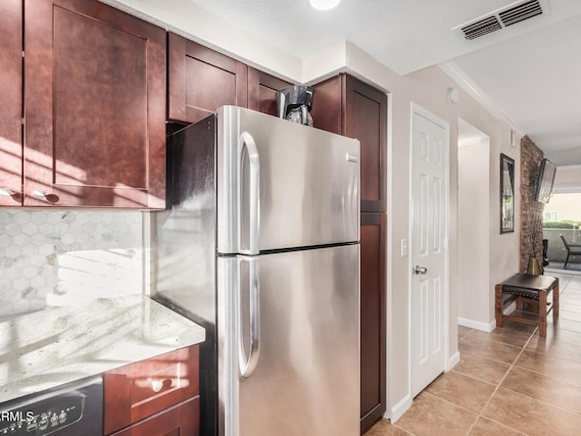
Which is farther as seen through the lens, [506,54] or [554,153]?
[554,153]

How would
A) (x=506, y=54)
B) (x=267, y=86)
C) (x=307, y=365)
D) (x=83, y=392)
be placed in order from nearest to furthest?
(x=83, y=392), (x=307, y=365), (x=267, y=86), (x=506, y=54)

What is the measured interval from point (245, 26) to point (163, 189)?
37.5 inches

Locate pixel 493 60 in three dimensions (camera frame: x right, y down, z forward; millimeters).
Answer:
(1677, -1299, 2639)

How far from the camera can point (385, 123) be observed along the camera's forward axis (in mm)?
2078

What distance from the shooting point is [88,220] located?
1573 mm

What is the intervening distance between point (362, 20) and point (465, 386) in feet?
9.04

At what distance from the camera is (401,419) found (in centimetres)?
215

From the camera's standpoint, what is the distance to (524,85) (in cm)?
314

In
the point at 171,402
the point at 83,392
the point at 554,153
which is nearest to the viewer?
the point at 83,392

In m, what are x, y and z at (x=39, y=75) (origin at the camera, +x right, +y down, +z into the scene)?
(-0.85, -0.49, 1.07)

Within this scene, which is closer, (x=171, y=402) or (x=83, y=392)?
(x=83, y=392)

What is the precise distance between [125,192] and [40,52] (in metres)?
0.54

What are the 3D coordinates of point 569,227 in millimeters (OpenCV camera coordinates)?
(6588, 218, 7572)

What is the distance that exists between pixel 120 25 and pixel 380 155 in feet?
4.95

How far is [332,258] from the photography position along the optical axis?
1474 mm

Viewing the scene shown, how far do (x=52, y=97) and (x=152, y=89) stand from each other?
0.36m

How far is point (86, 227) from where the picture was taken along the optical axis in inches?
61.7

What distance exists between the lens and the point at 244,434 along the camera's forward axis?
1141mm

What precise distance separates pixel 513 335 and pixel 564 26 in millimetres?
3133

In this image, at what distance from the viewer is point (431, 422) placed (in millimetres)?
2121

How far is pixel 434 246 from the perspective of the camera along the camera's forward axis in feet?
8.56
